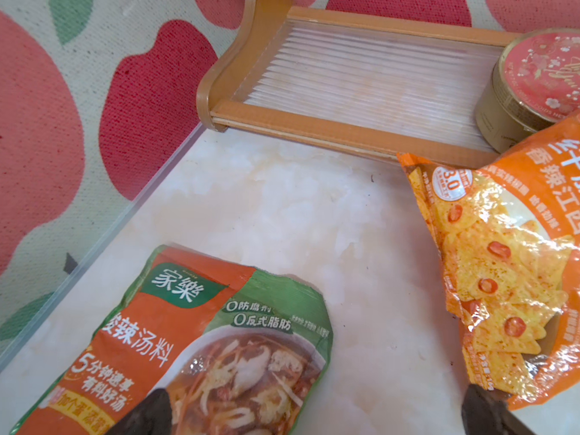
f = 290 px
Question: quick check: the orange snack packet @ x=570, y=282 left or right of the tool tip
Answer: Right

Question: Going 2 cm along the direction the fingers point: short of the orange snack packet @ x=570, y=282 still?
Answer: Yes

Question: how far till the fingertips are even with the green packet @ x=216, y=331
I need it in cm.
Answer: ~5.1 cm

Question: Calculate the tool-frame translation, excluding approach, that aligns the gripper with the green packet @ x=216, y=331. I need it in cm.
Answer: 5.0 cm left; 2.1 cm down

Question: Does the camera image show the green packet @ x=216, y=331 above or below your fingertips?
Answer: Above

